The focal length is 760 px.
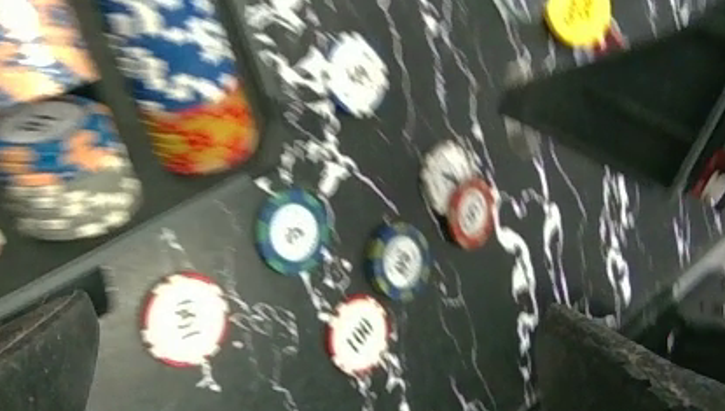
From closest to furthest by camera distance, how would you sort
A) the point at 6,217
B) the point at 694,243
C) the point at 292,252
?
the point at 6,217 < the point at 292,252 < the point at 694,243

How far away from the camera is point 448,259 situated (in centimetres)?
43.0

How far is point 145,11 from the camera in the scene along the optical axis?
9.46 inches

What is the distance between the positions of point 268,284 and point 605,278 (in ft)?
0.95

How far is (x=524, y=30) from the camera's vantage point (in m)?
0.47

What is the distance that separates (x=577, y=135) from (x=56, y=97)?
0.634 feet

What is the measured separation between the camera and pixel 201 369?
32.5 cm

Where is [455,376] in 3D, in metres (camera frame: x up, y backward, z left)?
(-0.098, -0.434, -0.052)

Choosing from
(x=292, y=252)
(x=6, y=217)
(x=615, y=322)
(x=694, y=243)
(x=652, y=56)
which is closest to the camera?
(x=6, y=217)

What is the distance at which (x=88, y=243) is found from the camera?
236 millimetres

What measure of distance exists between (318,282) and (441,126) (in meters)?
0.12

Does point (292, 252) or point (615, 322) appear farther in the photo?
point (615, 322)

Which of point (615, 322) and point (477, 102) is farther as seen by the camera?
point (615, 322)

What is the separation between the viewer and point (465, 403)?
441 mm

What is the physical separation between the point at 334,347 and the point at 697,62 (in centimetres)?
20.4

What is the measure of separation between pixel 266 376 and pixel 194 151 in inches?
5.32

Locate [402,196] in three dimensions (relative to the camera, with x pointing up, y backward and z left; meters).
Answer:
(0.005, -0.405, -0.021)

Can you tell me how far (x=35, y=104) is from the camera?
0.22 meters

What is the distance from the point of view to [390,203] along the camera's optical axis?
400 millimetres

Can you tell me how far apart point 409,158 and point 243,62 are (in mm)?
150

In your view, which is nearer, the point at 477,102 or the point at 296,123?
the point at 296,123

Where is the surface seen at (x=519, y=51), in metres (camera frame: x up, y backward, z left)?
(0.094, -0.471, -0.096)

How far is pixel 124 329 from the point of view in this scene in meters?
0.30
